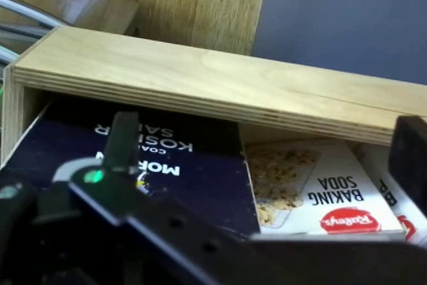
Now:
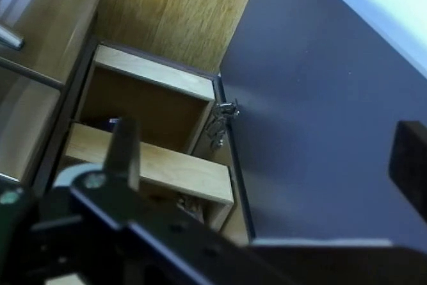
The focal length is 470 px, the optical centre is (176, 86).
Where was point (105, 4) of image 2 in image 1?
[144, 21]
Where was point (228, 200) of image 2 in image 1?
hidden
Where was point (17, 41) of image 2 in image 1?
hidden
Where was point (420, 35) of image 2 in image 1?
out of view
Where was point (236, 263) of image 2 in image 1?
on the gripper
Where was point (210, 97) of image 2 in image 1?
hidden
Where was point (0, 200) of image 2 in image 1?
on the gripper
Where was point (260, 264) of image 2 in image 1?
on the gripper
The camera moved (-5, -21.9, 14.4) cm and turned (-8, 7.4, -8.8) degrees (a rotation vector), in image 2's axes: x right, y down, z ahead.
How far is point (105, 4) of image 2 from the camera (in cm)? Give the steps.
Same point in image 1: (144, 21)
Lens distortion: small
With the camera's turn undone = (144, 21) rotated by (8, -7.4, 8.8) degrees = (96, -58)
Parallax in y = -58 - 4 = -62 px
Pixels from centre = -58 - 86 = -144 px
Depth = (focal length * move down - pixels from centre * move ahead) / parallax = (470 * (-21.9) - (-144) * 14.4) / (-62) = (-10293 - (-2073.6)) / (-62) = -8219.4 / (-62) = 132.6 cm
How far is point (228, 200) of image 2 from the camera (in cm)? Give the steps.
Same point in image 1: hidden, so can't triangulate
Depth by eye ≈ 86.5 cm
